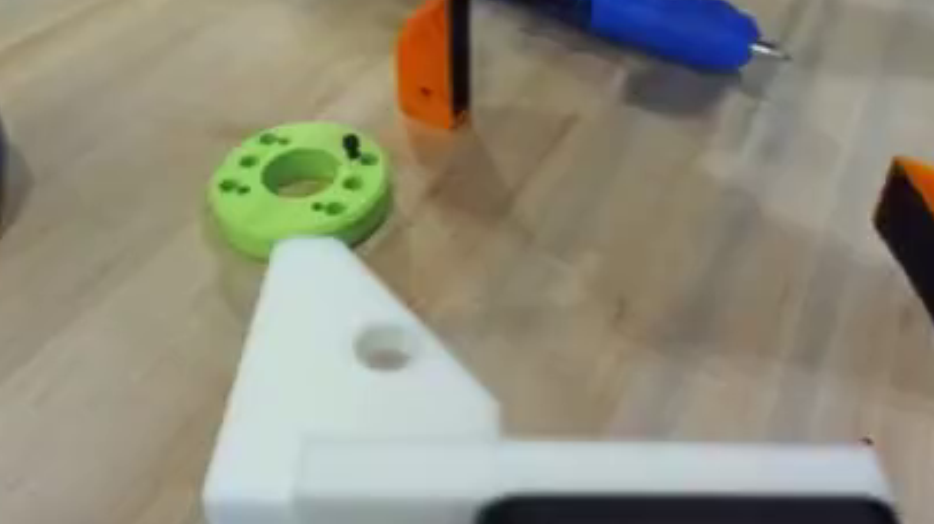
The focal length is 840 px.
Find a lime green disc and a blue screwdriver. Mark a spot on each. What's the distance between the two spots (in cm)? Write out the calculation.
Lime green disc: at (302, 182), depth ≈ 44.1 cm
Blue screwdriver: at (649, 14), depth ≈ 51.7 cm
Difference in the image plane ≈ 22.1 cm
Depth difference = 51.7 − 44.1 = 7.6 cm
Straight-line distance = √(difference in the image plane² + depth difference²) = √(22.1² + 7.6²) = 23.4 cm
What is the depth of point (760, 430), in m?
0.327
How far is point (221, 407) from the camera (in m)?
0.334
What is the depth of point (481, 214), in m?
0.425
